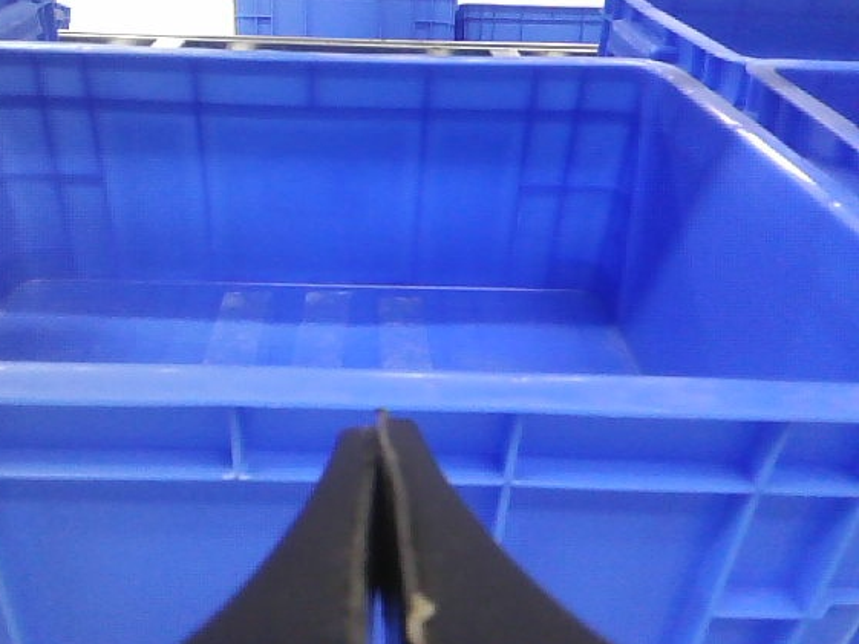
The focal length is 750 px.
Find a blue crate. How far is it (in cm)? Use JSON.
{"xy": [279, 2], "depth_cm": 123.0}
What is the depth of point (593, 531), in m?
0.208
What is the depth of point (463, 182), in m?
0.462
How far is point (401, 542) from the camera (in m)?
0.081
